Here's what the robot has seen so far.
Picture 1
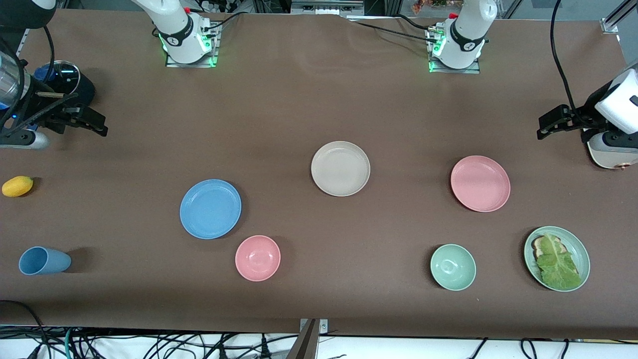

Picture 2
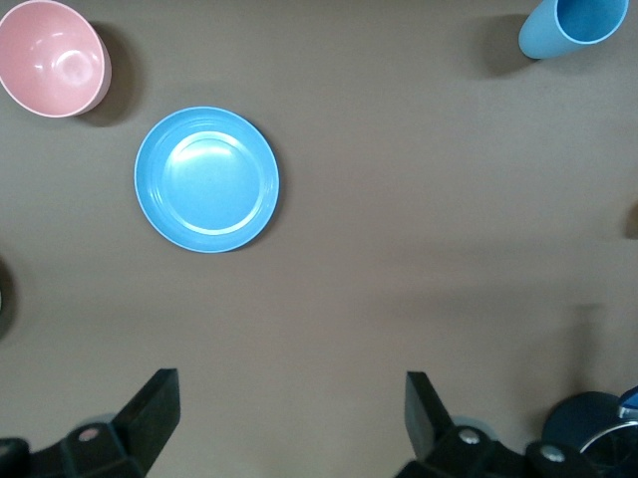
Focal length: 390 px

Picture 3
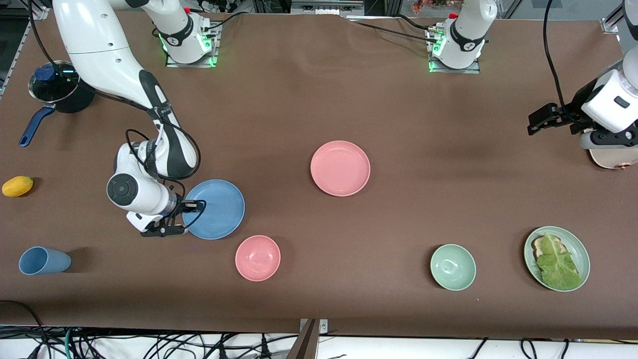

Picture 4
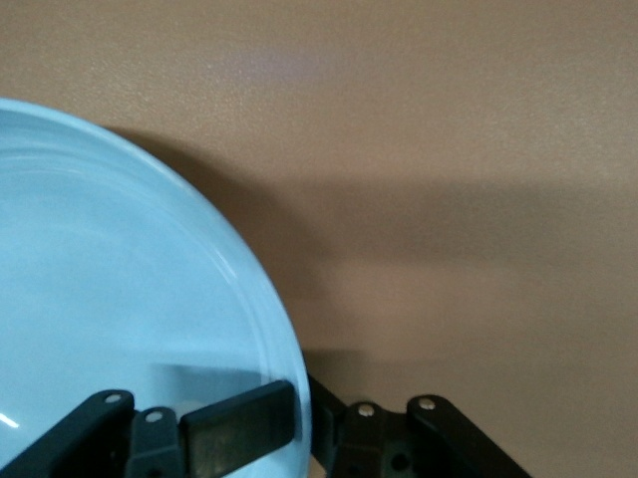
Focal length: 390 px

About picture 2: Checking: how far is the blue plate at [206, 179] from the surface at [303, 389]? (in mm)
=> 351
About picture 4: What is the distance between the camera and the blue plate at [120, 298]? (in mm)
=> 145
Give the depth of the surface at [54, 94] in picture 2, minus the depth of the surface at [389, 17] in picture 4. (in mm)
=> 383
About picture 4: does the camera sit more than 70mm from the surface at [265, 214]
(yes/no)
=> Yes
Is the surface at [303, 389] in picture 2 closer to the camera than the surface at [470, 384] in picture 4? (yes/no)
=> No
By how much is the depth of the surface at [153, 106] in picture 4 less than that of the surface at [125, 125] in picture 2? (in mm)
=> 401
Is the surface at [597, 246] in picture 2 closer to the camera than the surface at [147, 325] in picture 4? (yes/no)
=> No
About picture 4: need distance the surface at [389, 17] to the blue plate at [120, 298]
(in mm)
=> 140
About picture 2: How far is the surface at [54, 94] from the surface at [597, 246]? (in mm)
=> 791
